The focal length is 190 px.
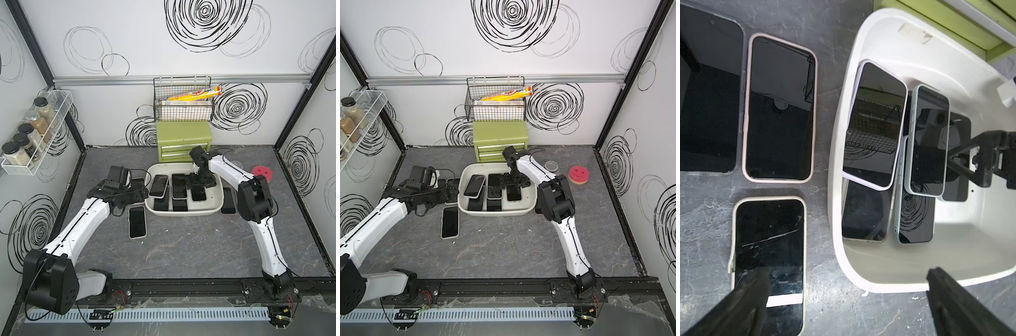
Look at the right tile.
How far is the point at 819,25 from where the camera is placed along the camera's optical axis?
24.6 centimetres

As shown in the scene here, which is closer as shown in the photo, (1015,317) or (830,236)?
(830,236)

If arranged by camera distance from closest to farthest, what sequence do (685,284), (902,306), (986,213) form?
(685,284) < (902,306) < (986,213)

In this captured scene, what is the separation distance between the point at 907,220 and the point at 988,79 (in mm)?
231

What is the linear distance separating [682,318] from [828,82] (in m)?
0.284

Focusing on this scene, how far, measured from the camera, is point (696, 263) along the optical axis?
7.20 inches

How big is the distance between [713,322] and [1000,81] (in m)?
0.392

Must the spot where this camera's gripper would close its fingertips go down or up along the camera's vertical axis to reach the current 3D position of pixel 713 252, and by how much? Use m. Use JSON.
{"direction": "down", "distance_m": 0.029}

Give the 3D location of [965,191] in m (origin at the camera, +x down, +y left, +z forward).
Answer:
(0.041, -0.215, 0.344)

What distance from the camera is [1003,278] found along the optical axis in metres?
0.414

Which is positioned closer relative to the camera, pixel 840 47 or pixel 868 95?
pixel 868 95

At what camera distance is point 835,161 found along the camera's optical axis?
166 millimetres

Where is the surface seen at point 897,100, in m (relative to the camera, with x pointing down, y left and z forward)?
(-0.086, -0.068, 0.256)

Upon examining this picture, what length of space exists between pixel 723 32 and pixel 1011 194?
1.567ft

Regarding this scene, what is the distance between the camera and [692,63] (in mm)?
183

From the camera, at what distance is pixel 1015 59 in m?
0.460

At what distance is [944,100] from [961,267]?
0.228 metres

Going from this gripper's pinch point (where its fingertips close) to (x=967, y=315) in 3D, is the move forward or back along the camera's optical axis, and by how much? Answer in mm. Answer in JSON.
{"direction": "back", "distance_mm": 31}

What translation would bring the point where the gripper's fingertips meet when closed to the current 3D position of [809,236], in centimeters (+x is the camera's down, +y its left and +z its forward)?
(2.8, 4.8, 13.7)

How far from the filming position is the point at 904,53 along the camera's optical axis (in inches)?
9.72

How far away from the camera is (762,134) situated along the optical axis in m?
0.204

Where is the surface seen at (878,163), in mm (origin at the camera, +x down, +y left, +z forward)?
(-5, -37, 228)

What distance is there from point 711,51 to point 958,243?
423 millimetres

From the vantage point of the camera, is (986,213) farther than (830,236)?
Yes

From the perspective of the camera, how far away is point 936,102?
0.933ft

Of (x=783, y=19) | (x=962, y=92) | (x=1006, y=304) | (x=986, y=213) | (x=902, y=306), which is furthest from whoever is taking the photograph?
(x=1006, y=304)

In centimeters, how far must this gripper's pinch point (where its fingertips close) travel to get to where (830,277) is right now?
16.9
